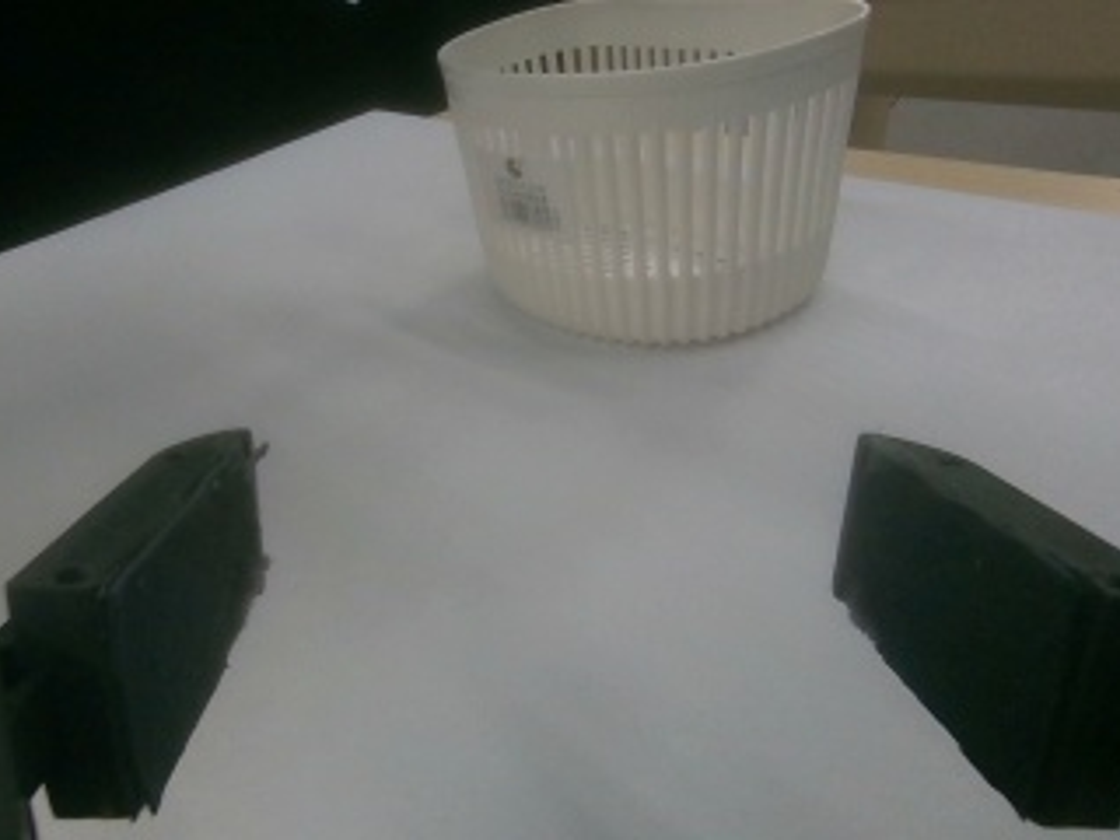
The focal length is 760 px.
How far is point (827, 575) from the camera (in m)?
0.196
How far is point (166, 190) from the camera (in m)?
0.580
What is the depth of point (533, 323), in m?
0.323
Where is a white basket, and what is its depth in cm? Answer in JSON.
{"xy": [652, 113], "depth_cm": 23.7}
